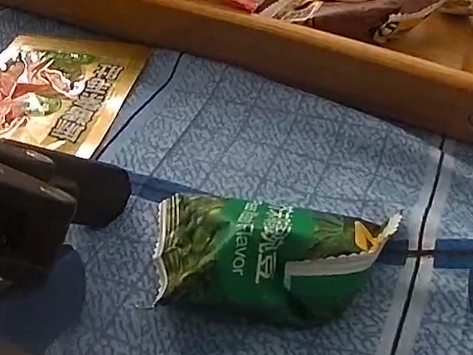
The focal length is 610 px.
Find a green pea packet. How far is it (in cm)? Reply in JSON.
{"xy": [275, 257], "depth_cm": 14.4}
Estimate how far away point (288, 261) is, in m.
0.145
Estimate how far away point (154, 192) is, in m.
0.187
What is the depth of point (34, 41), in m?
0.253
